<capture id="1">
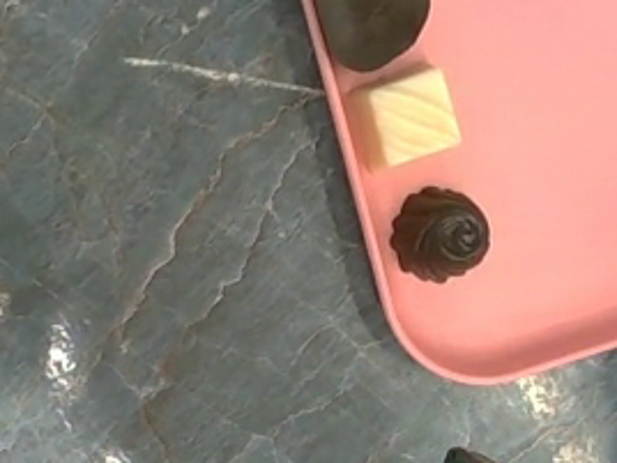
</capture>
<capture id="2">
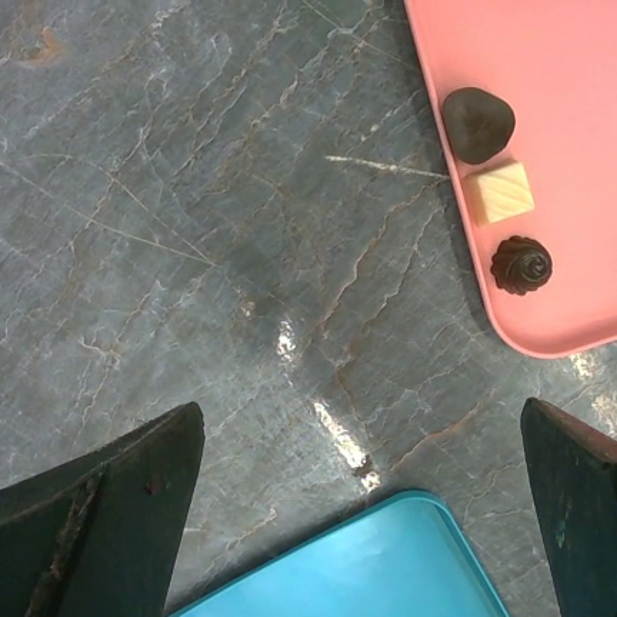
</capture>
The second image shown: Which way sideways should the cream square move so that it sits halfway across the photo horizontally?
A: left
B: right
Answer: A
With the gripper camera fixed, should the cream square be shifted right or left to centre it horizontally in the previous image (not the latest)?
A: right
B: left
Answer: B
